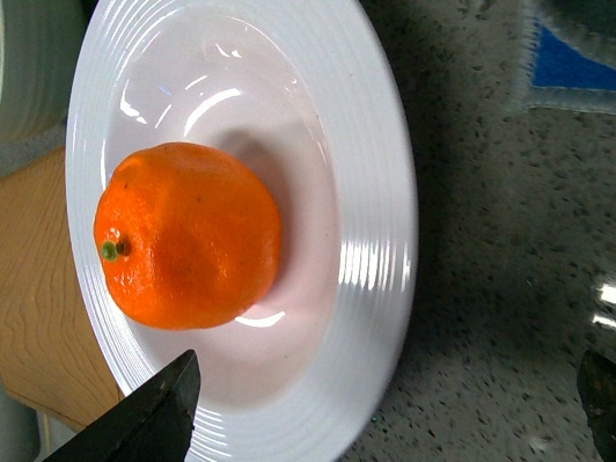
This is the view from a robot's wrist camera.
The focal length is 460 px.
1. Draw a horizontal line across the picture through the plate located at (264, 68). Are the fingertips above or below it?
Below.
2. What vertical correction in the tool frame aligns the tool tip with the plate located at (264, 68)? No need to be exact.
Up 0.05 m.
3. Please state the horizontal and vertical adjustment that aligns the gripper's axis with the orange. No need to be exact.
Left 0.06 m / up 0.00 m.
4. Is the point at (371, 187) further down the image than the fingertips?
No.
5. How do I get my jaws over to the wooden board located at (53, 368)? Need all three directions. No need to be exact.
Left 0.24 m / down 0.19 m / forward 0.20 m.
